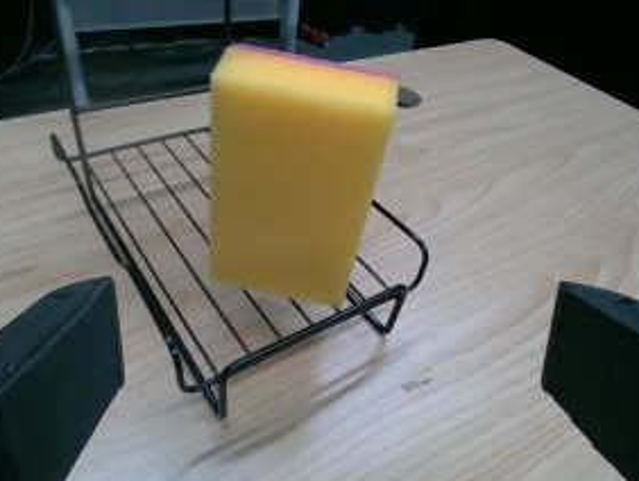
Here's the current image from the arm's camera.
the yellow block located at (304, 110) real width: 6.6cm
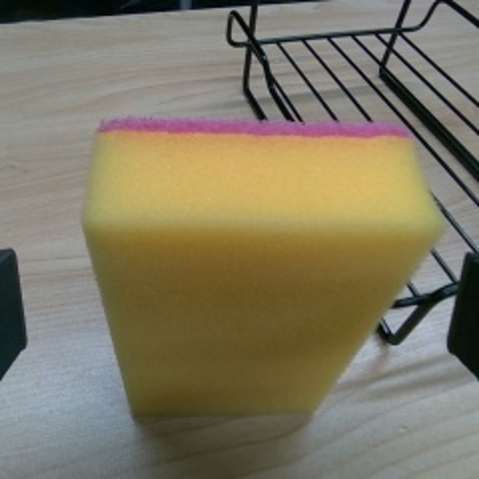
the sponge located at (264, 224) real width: 6.7cm
